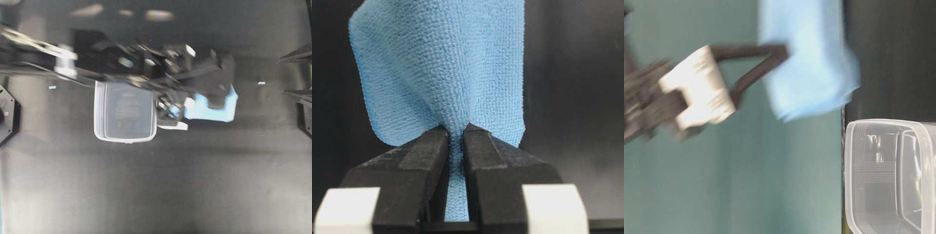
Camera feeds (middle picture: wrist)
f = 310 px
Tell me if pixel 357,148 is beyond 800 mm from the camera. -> no
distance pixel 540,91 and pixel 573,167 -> Looks like 86 mm.
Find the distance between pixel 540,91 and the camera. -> The camera is 315 mm from pixel 540,91.
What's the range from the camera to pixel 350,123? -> Around 327 mm.
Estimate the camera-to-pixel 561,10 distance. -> Maybe 306 mm.
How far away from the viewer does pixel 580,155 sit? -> Looks like 319 mm.
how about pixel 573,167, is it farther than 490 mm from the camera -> no
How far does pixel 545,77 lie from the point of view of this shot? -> 313 mm or so.
